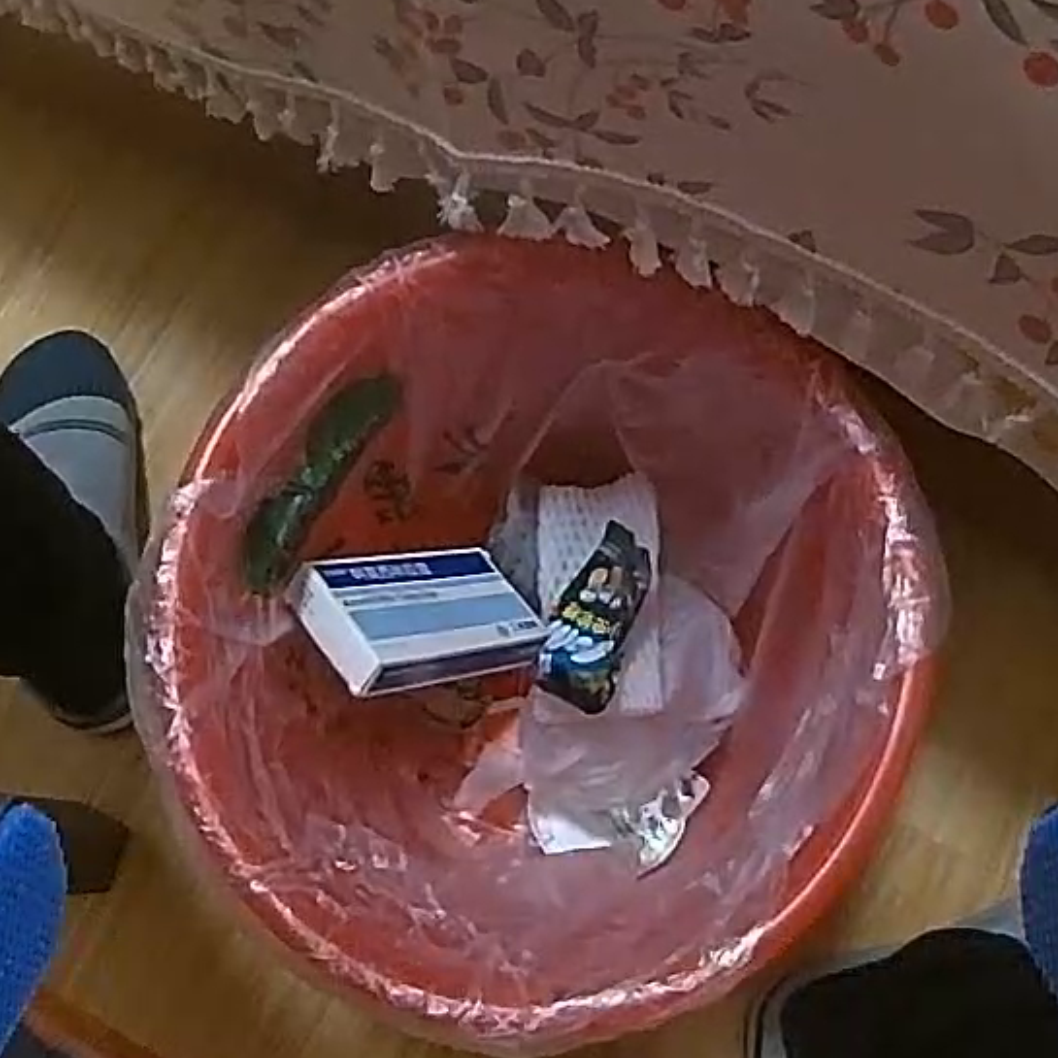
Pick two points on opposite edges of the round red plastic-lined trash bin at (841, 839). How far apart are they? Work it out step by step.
Physical span ≈ 29.8 cm
Opposite edges: (175, 503), (895, 799)
Apparent span = √((895 - 175)² + (799 - 503)²) = 778 px
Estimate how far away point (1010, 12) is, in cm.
25.2
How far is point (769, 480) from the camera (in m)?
0.51
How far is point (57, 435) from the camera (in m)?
0.73
